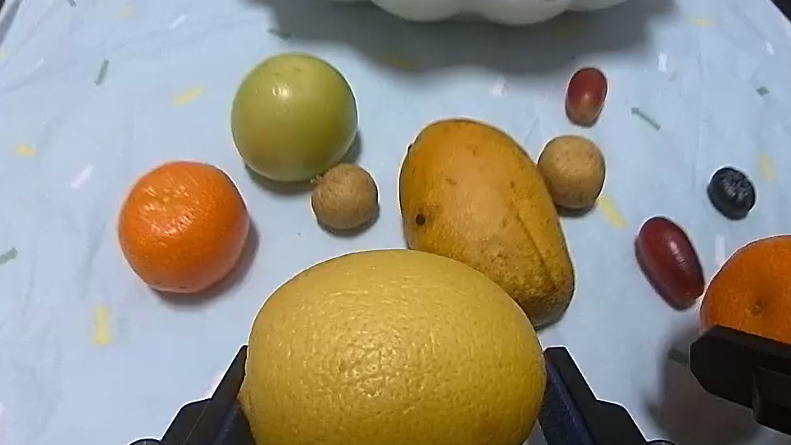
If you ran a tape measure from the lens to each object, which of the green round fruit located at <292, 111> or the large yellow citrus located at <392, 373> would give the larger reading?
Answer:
The green round fruit
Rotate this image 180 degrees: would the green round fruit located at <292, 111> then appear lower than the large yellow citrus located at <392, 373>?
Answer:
Yes
